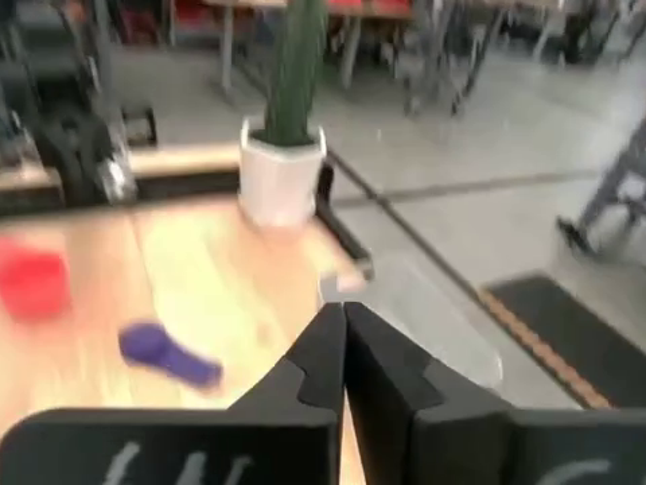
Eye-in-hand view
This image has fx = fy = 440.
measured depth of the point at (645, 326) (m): 2.13
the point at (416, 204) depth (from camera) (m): 2.62
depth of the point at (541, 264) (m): 2.37
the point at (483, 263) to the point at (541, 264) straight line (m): 0.36
